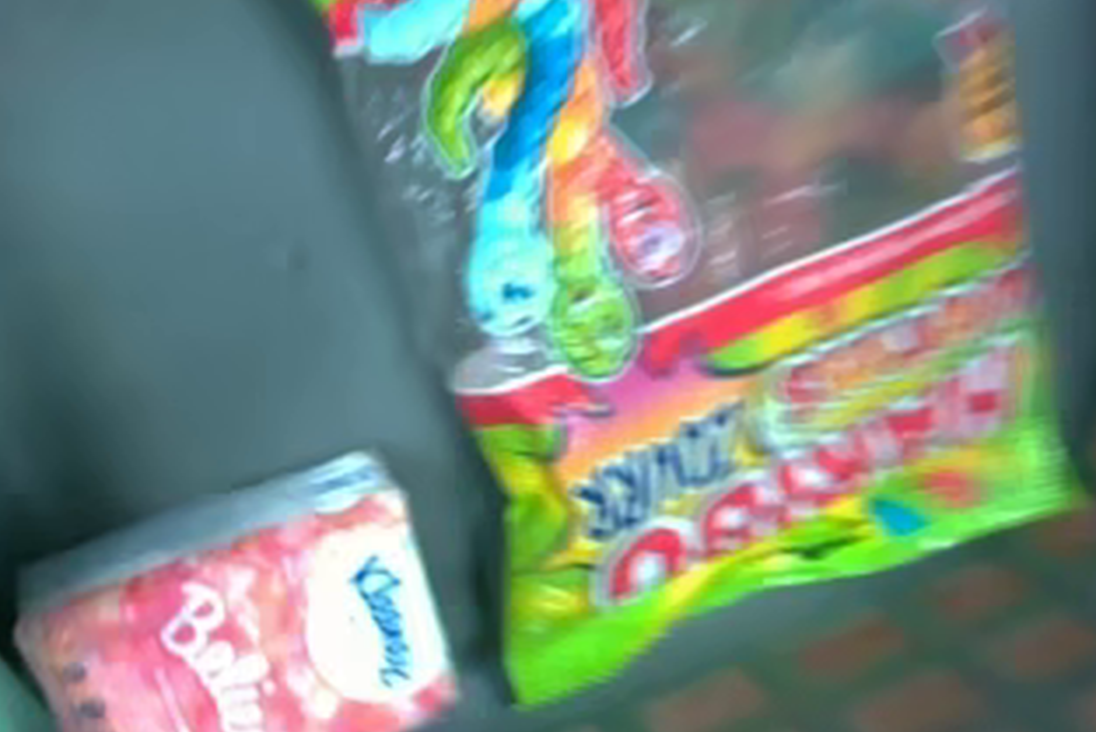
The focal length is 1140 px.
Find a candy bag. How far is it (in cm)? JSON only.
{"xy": [670, 33], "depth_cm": 19.3}
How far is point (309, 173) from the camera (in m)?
0.21
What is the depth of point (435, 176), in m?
0.19
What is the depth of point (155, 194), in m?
0.20
